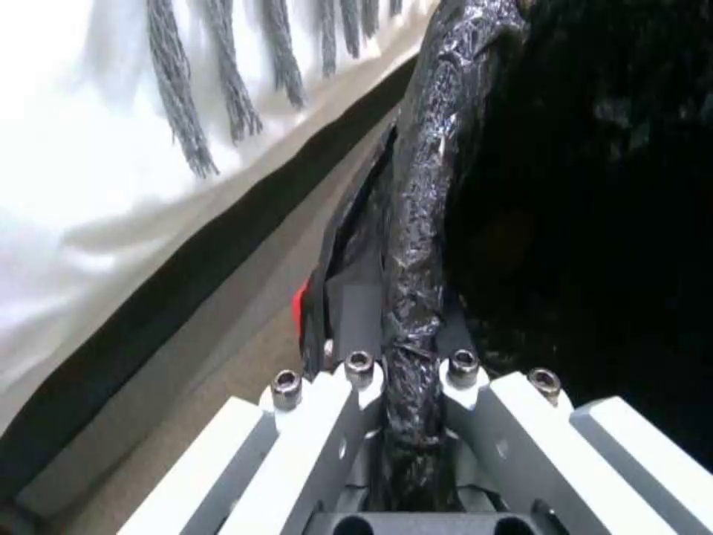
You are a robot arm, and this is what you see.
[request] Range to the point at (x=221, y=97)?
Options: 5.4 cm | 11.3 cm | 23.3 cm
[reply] 23.3 cm
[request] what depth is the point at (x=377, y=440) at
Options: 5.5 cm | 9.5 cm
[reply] 9.5 cm
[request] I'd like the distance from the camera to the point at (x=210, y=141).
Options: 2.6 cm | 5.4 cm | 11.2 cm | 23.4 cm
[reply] 23.4 cm
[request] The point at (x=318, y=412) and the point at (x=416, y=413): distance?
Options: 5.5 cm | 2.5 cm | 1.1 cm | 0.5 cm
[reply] 2.5 cm
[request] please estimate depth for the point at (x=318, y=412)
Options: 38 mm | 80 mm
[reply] 80 mm
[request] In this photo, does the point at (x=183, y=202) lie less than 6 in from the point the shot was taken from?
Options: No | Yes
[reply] No
